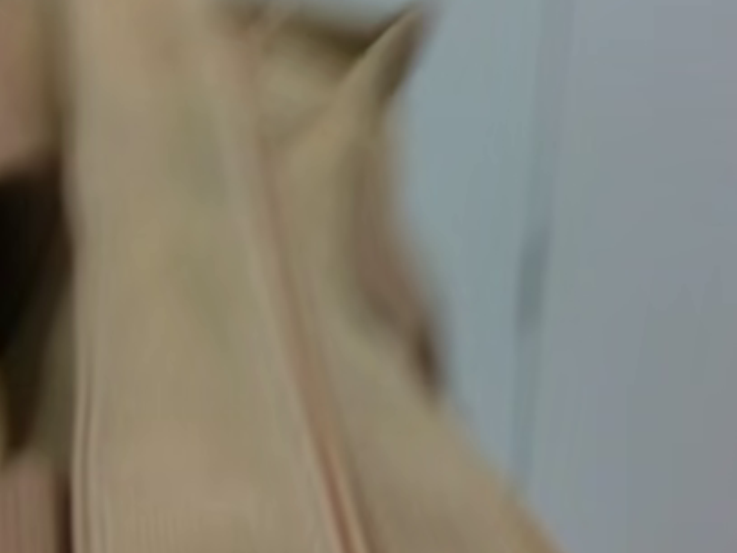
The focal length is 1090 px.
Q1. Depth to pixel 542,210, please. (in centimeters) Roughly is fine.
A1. ~53 centimeters.

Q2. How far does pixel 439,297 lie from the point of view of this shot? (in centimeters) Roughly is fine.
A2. ~58 centimeters.

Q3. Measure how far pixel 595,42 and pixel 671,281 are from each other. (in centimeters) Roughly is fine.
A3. ~12 centimeters.

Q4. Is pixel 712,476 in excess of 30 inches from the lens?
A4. No.

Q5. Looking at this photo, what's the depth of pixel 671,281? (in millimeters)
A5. ~478 millimeters.

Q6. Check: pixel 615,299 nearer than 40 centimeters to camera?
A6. No.

